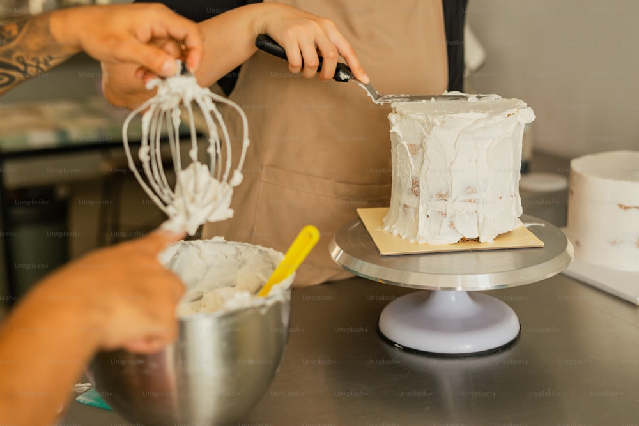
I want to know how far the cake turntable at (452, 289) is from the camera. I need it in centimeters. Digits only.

115

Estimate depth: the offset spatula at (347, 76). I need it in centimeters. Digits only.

133

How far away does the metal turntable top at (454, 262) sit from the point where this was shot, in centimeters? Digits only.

120

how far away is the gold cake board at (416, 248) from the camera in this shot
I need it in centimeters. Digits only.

124

